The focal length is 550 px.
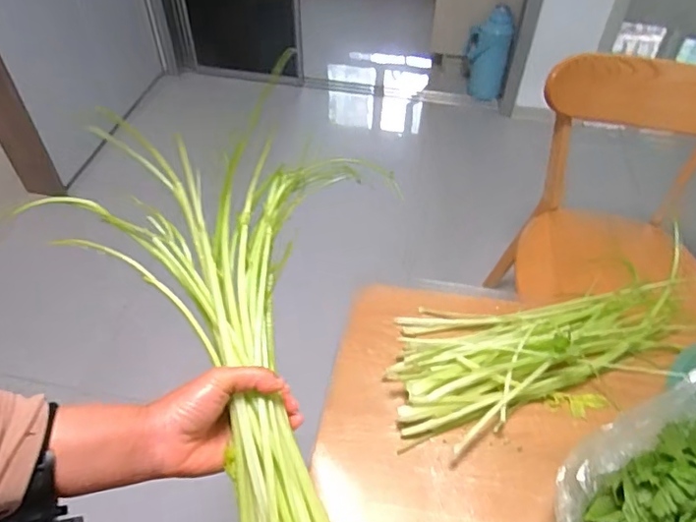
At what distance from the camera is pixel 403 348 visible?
2.207 feet

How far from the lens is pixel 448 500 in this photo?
1.877 feet

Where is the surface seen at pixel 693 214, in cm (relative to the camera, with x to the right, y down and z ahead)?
(119.5, -15.9, 188.9)

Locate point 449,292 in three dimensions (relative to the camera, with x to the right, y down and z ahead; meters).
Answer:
(0.140, 0.043, 0.752)

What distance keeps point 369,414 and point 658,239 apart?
0.95m

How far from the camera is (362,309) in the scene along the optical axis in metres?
0.74

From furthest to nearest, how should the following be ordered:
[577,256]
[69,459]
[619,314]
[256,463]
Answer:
1. [577,256]
2. [619,314]
3. [256,463]
4. [69,459]

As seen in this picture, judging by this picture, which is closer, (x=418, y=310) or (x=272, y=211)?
(x=272, y=211)

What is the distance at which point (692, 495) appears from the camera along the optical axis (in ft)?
1.51

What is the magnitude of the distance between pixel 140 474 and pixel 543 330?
48.1 centimetres

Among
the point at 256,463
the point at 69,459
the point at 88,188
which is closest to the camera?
the point at 69,459

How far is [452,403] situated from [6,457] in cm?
42.7

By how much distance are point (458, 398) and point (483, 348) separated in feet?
0.24

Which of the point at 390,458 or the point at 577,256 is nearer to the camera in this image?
the point at 390,458

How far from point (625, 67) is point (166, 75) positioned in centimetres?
211.8

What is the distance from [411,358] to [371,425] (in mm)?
92

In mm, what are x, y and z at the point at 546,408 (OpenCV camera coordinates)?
(234, 174, 643)

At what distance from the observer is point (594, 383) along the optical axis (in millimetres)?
668

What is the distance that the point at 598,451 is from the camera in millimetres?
463

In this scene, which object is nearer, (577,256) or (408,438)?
(408,438)

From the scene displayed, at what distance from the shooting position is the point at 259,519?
16.61 inches

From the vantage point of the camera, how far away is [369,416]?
635 mm

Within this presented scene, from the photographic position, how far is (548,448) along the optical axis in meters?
0.61
